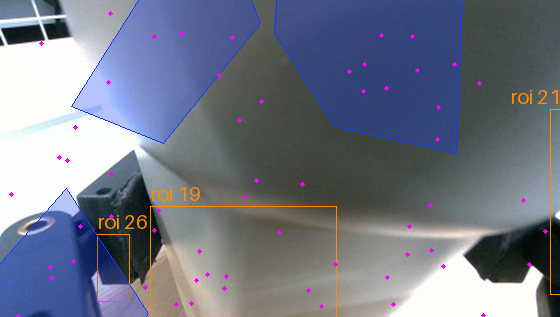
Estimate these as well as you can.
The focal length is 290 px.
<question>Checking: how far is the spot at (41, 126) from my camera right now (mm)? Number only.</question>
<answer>180</answer>
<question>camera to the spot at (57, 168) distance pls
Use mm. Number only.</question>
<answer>155</answer>
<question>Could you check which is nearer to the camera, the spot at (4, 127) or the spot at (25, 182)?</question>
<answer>spot at (25, 182)</answer>
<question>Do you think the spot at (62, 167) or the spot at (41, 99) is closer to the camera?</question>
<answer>spot at (62, 167)</answer>
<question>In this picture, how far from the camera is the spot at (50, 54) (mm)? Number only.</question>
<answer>278</answer>
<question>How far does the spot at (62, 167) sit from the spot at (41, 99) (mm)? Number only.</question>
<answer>85</answer>
